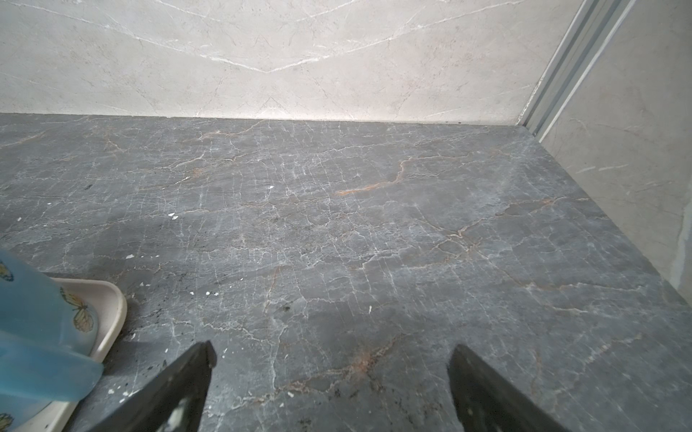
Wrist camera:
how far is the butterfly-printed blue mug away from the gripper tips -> approx. 180 millimeters
